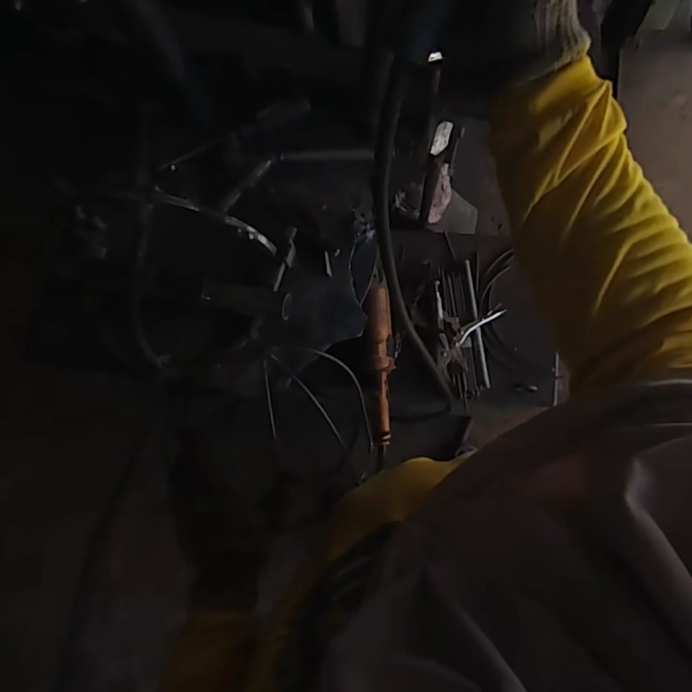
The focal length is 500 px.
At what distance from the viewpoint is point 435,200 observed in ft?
4.239

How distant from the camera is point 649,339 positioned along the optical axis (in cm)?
29.2

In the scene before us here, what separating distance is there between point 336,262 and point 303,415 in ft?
0.698

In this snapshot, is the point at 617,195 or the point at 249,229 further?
the point at 249,229

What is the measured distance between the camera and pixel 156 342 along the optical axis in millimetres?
611

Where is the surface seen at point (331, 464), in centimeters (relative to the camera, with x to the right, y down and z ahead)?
(-1.8, 16.9, 70.5)

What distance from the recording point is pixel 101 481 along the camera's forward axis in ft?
5.043

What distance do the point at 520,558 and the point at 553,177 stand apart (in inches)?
8.97

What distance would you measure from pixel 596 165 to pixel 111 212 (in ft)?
2.048

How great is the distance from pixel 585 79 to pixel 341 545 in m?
0.365

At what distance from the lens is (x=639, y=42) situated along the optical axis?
4.922 ft

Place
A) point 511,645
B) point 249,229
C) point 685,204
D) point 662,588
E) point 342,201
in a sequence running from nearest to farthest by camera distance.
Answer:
1. point 662,588
2. point 511,645
3. point 249,229
4. point 342,201
5. point 685,204

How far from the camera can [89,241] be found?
66.4 centimetres

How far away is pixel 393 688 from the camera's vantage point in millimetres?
202

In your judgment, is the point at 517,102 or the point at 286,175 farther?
the point at 286,175

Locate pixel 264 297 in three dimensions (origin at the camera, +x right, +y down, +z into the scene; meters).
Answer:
(-0.097, -0.059, 0.610)

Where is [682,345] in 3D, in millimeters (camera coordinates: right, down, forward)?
(202, 0, 285)

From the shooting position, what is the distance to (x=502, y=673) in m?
0.181

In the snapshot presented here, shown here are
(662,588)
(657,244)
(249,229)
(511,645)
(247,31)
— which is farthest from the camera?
(247,31)

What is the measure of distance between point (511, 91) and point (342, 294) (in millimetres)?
351

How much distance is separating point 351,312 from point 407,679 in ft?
1.499

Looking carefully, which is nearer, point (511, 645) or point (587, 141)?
point (511, 645)

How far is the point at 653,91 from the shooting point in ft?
5.220
